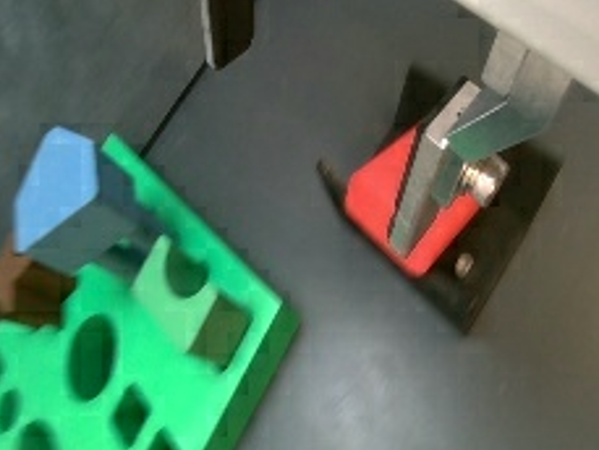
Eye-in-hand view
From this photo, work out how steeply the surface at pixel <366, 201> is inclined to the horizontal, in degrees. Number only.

57

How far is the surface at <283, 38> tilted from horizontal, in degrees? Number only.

0

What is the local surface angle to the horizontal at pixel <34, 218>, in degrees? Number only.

0

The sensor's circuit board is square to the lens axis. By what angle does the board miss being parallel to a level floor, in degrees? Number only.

27

